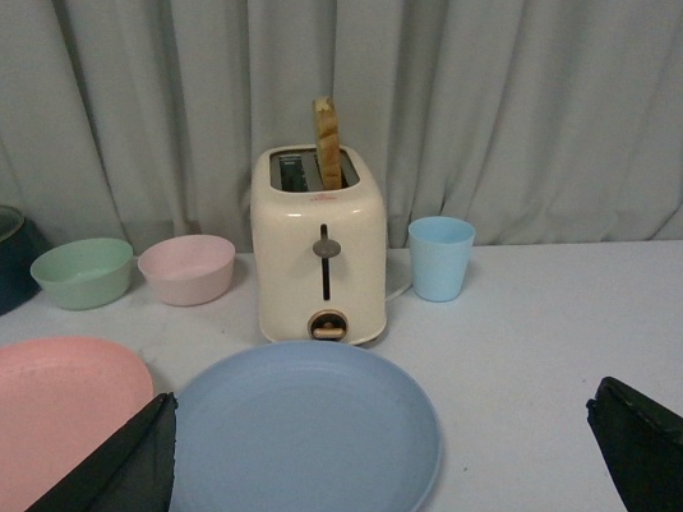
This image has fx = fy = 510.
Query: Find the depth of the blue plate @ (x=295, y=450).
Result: 409 mm
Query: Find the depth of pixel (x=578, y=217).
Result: 721 mm
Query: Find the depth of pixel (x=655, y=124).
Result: 651 mm
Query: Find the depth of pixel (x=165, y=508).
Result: 87 mm
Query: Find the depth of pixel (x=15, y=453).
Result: 402 mm
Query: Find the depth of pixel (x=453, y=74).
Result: 592 mm
